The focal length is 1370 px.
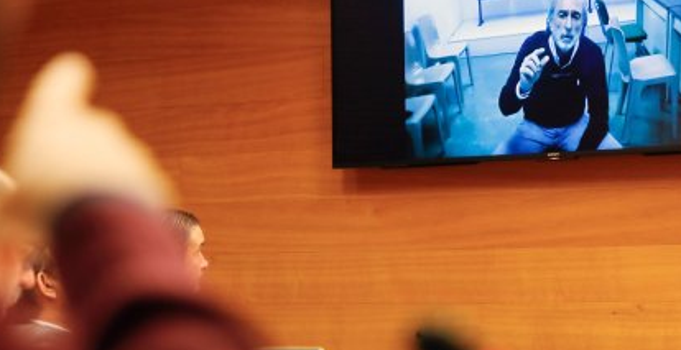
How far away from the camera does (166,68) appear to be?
18.9 feet

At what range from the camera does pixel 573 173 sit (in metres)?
5.13

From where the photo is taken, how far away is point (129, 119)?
582 cm

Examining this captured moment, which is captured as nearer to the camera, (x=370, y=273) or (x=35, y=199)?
(x=35, y=199)

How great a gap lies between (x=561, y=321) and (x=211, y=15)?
1.92 m

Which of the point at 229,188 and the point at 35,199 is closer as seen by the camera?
the point at 35,199

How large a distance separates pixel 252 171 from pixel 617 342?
160 centimetres

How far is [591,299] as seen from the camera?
16.6ft

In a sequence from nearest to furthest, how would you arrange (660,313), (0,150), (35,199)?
(35,199), (660,313), (0,150)

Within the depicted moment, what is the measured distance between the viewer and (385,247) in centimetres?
536

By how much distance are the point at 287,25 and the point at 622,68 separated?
1.38m

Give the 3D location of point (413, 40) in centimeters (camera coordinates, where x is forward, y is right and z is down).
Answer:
(531, 28, -52)

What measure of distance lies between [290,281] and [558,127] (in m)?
1.23

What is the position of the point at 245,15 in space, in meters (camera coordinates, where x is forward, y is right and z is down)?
(5.65, -0.39, -0.66)

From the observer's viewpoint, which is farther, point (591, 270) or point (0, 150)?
point (0, 150)

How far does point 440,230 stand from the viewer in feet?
17.3

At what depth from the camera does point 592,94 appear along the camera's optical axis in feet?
16.6

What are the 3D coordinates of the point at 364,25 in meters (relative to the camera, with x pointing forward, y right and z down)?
(5.35, 0.09, -0.58)

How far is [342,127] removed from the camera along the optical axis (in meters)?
5.38

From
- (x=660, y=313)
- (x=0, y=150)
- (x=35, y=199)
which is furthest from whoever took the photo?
(x=0, y=150)

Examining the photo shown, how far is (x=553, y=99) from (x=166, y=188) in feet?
15.1

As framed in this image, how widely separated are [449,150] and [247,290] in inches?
40.1

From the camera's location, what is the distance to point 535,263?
16.8 feet
